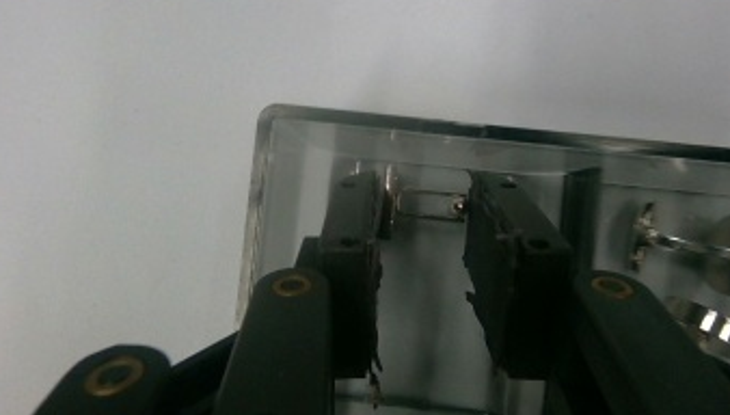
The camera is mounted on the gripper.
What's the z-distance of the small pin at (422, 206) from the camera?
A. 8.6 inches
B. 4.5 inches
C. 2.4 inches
B
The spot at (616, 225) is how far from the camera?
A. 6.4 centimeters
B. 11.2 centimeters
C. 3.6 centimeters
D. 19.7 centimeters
B
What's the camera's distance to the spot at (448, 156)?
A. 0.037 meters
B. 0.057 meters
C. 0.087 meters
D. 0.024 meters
C
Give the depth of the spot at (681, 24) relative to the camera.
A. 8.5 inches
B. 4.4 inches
B
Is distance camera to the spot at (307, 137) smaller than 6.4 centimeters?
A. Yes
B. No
B
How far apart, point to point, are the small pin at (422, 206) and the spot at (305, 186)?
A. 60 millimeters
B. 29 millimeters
B
